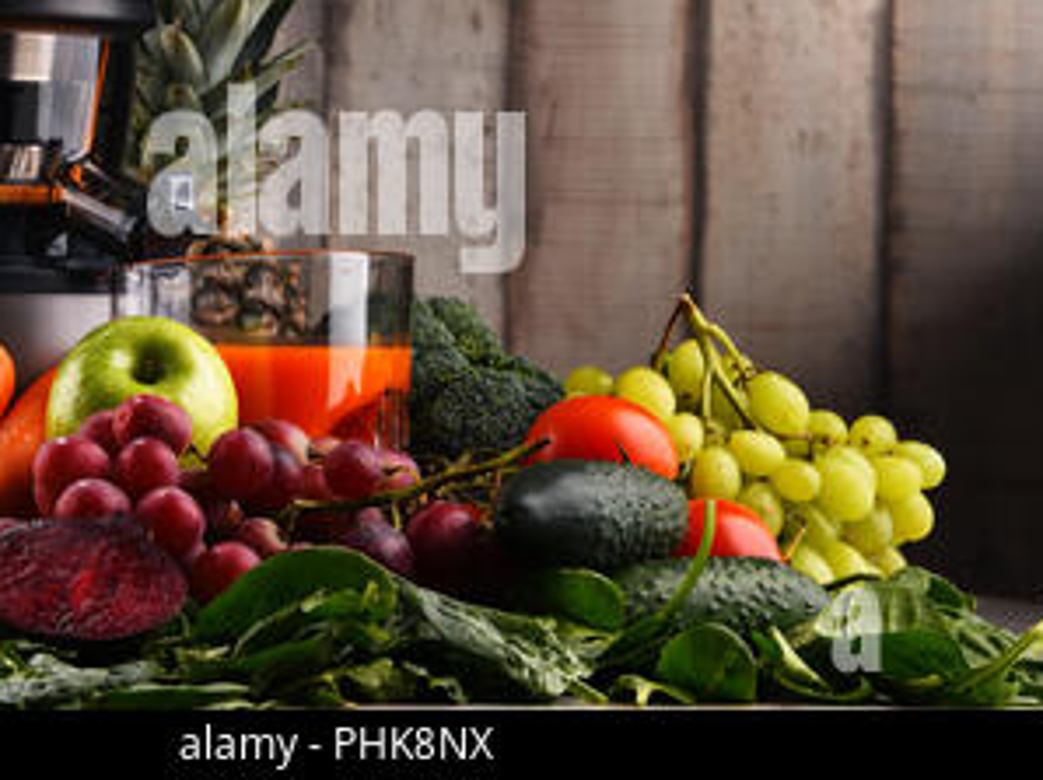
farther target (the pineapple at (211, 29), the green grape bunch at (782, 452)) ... pineapple
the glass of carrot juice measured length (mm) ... 105
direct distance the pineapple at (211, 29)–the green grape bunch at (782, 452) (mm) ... 386
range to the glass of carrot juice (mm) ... 1010
